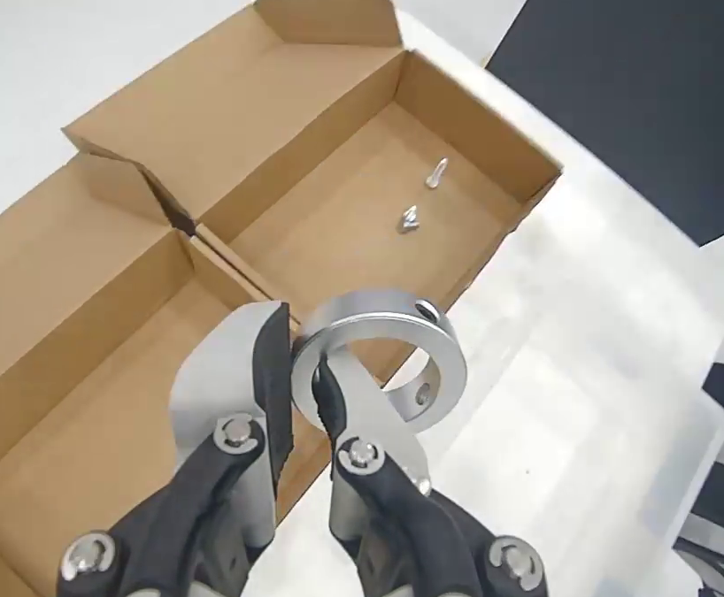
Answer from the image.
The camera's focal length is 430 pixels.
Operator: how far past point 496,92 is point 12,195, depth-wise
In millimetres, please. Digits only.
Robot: 461
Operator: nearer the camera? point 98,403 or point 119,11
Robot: point 98,403
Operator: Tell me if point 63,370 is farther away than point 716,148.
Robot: No.
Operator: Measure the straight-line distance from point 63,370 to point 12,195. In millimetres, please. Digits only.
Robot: 1079
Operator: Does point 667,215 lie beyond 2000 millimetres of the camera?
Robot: No.
